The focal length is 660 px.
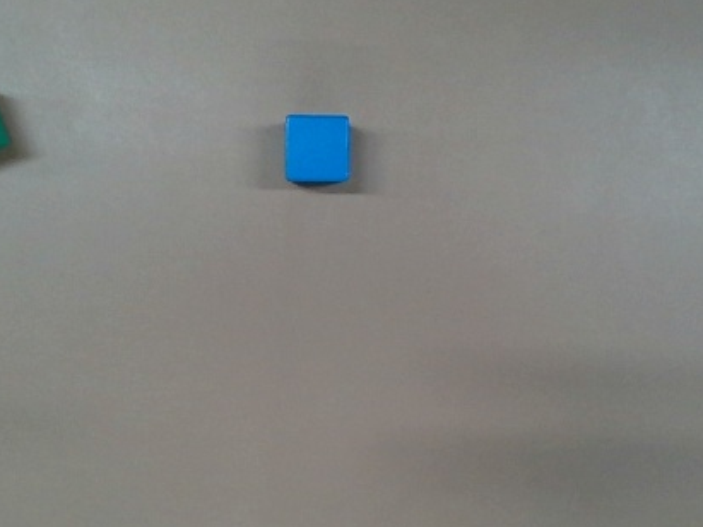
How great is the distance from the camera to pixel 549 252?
0.585 metres

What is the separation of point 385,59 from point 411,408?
11.92 inches

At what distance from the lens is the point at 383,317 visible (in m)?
0.586

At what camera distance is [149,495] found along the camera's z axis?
23.49 inches

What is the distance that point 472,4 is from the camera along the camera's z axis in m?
0.562

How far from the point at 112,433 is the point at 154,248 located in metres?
0.175

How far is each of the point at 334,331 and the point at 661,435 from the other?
0.320 meters

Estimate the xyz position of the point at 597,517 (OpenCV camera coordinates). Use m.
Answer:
(0.234, 0.242, 0.611)

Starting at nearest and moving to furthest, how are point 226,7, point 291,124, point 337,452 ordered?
point 291,124, point 226,7, point 337,452

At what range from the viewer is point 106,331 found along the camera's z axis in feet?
1.904

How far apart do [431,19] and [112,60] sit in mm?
266

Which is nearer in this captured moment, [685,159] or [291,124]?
[291,124]

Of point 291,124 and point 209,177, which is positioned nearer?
point 291,124

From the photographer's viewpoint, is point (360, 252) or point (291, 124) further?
point (360, 252)

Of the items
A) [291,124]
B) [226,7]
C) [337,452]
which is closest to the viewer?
[291,124]

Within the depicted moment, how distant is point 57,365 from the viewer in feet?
1.909

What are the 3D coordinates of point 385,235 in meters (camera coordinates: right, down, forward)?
(0.029, -0.024, 0.579)

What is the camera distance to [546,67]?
1.867 feet

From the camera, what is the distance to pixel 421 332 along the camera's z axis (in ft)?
1.930

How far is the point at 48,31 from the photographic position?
555mm

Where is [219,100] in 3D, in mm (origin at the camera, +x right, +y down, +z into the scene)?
(-110, -135, 564)

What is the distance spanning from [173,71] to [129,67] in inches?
1.44

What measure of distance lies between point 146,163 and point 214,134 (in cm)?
6.3
